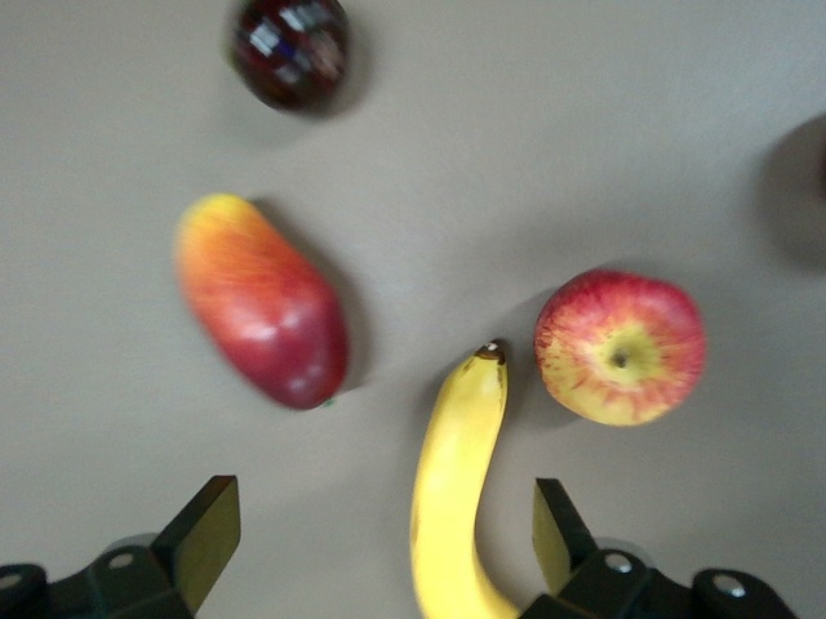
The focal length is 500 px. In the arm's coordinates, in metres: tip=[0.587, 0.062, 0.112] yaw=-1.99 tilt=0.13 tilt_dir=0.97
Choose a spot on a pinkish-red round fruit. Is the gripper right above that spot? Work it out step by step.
Pinkish-red round fruit: pixel (288, 44)
Spot straight below the gripper: (428, 407)
Gap right in the image ≈ -0.055 m
Gap up in the image ≈ 0.183 m
Image right, in the arm's axes = (cos(yaw), sin(yaw)) = (cos(-1.99), sin(-1.99)) = (-0.407, -0.913)
Image up, in the arm's axes = (-sin(yaw), cos(yaw)) = (0.913, -0.407)
Move = gap right × image right + gap up × image up = -0.055 × (-0.407, -0.913) + 0.183 × (0.913, -0.407) = (0.189, -0.024) m
Target = tip + move = (0.587, 0.062) + (0.189, -0.024) = (0.776, 0.038) m
Length of the move = √(0.189² + (-0.024)²) = 0.191 m
Lined up (within 0.02 m)? 0.191 ≥ 0.02, so no
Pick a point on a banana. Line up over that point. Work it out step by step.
Banana: pixel (454, 587)
Spot straight below the gripper: (428, 407)
Gap right in the image ≈ 0.015 m
Gap up in the image ≈ -0.091 m
Image right, in the arm's axes = (cos(yaw), sin(yaw)) = (cos(-1.99), sin(-1.99)) = (-0.407, -0.913)
Image up, in the arm's axes = (-sin(yaw), cos(yaw)) = (0.913, -0.407)
Move = gap right × image right + gap up × image up = 0.015 × (-0.407, -0.913) + (-0.091) × (0.913, -0.407) = (-0.089, 0.023) m
Target = tip + move = (0.587, 0.062) + (-0.089, 0.023) = (0.498, 0.085) m
Length of the move = √((-0.089)² + 0.023²) = 0.092 m
Lined up before the move (within 0.02 m)? 0.092 ≥ 0.02, so no
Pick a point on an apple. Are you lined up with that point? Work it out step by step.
Apple: pixel (617, 334)
Spot straight below the gripper: (428, 407)
Gap right in the image ≈ 0.089 m
Gap up in the image ≈ 0.048 m
Image right, in the arm's axes = (cos(yaw), sin(yaw)) = (cos(-1.99), sin(-1.99)) = (-0.407, -0.913)
Image up, in the arm's axes = (-sin(yaw), cos(yaw)) = (0.913, -0.407)
Move = gap right × image right + gap up × image up = 0.089 × (-0.407, -0.913) + 0.048 × (0.913, -0.407) = (0.008, -0.101) m
Target = tip + move = (0.587, 0.062) + (0.008, -0.101) = (0.595, -0.039) m
Length of the move = √(0.008² + (-0.101)²) = 0.101 m
Lined up (within 0.02 m)? 0.101 ≥ 0.02, so no
